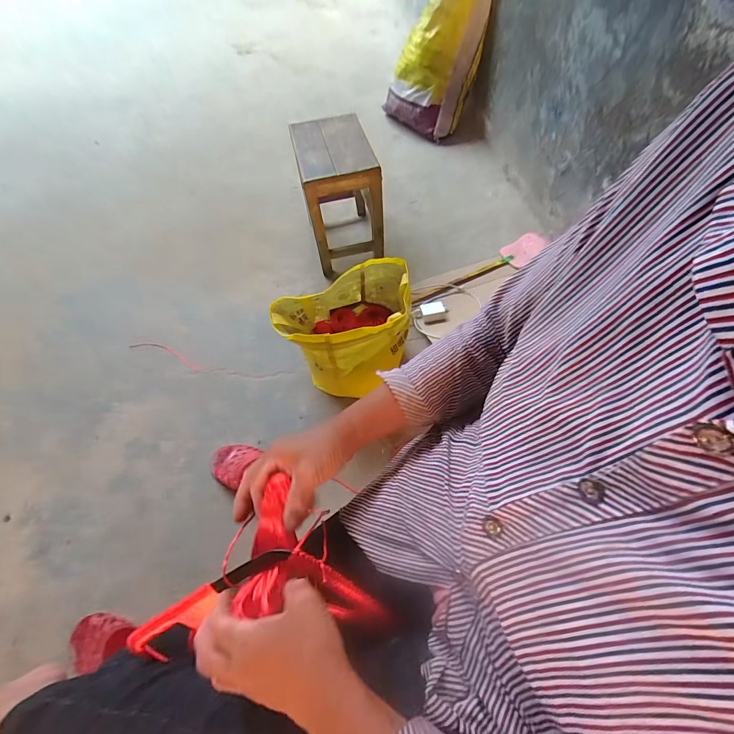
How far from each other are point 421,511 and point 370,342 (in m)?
0.396

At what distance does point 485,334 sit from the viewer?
0.396 meters

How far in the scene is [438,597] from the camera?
33.7 centimetres

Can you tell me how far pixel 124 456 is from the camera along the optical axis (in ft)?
2.695

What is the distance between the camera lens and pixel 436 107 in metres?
1.207

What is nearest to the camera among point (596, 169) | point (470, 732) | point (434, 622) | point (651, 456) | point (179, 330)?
point (651, 456)

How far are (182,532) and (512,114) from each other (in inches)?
54.66

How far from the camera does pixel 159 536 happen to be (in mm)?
755

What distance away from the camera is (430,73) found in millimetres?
1148

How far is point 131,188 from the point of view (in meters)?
1.480

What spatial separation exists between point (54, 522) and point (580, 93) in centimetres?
147.1

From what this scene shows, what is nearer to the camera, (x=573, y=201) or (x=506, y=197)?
(x=573, y=201)

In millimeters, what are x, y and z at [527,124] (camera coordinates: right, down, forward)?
(445, -674, 1025)

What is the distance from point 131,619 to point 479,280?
3.472 ft

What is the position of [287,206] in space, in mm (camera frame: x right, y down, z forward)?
(-266, -535, 1228)

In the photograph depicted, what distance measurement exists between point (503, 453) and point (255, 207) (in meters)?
1.125

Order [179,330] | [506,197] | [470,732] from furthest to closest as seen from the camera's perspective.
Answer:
[506,197], [179,330], [470,732]

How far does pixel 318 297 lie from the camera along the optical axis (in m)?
0.771

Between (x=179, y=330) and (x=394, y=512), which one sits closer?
(x=394, y=512)

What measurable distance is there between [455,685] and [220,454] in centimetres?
64.0

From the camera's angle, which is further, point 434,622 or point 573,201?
point 573,201

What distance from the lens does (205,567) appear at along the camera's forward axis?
28.17 inches

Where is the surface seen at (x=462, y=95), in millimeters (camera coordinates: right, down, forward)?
(313, -891, 1210)
